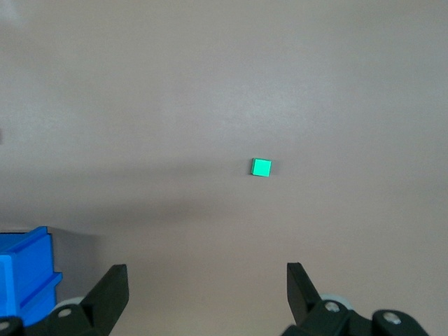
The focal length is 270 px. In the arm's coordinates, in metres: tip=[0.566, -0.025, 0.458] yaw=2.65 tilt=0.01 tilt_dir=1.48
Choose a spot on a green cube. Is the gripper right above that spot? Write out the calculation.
Green cube: pixel (261, 168)
Spot straight below the gripper: (218, 170)
Offset right in the picture ~ 0.095 m
Offset up in the picture ~ 0.007 m
Picture right, in the arm's axes = (cos(yaw), sin(yaw)) = (cos(2.65), sin(2.65)) = (-0.882, 0.472)
Picture up, in the arm's axes = (-sin(yaw), cos(yaw)) = (-0.472, -0.882)
Move = offset right * picture right + offset up * picture up = 0.095 * (-0.882, 0.472) + 0.007 * (-0.472, -0.882) = (-0.087, 0.039) m
New position = tip + move = (0.566, -0.025) + (-0.087, 0.039) = (0.479, 0.014) m
Distance to move = sqrt((-0.087)**2 + 0.039**2) = 0.095 m
Lined up (within 0.02 m)? 0.095 >= 0.02, so no
